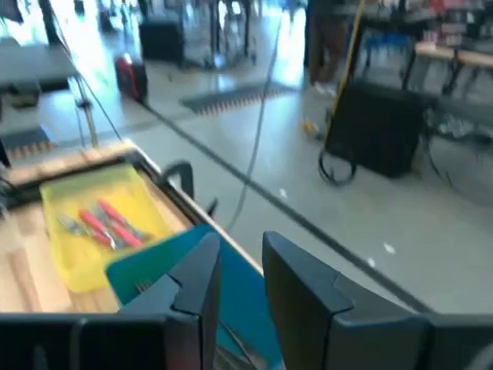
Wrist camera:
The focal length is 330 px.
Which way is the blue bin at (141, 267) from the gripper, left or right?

left

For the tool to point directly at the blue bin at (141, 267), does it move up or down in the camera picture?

down

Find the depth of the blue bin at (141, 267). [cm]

51.0

